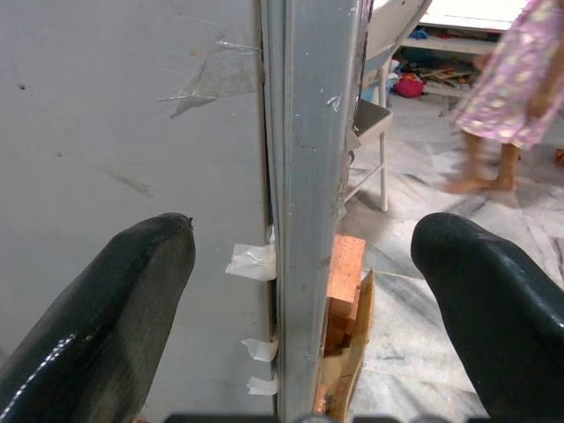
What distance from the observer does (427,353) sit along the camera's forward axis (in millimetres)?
915

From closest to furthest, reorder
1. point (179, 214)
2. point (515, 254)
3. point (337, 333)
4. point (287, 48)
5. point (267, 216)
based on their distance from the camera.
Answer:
point (515, 254)
point (179, 214)
point (287, 48)
point (267, 216)
point (337, 333)

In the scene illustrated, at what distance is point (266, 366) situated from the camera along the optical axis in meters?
0.342

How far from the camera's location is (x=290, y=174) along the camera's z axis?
0.180 meters

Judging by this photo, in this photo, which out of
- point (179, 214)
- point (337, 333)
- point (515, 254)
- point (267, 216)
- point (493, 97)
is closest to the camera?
point (515, 254)

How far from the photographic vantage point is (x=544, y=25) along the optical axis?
43.18 inches

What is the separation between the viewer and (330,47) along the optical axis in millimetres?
135

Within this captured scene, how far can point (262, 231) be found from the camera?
21.3cm

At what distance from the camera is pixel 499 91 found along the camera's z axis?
121.8cm

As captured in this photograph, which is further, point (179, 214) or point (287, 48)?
point (287, 48)

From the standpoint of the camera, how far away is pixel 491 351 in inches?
2.84

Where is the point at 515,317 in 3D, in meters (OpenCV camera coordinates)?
(0.041, 0.019, 0.064)

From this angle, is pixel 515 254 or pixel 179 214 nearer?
pixel 515 254

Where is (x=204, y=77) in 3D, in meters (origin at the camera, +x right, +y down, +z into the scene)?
(-0.036, -0.059, 0.159)

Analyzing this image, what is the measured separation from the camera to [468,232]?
8.3 centimetres

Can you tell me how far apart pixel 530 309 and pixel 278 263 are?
0.178m

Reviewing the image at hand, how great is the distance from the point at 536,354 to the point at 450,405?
36.38 inches

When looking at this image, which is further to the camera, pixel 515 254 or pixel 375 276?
pixel 375 276

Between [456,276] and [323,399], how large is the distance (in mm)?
781

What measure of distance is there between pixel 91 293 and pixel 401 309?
105.7 centimetres

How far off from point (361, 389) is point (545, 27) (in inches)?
46.44

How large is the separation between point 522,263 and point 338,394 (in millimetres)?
827

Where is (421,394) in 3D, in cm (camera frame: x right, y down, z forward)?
(31.8, 42.5, 83.5)
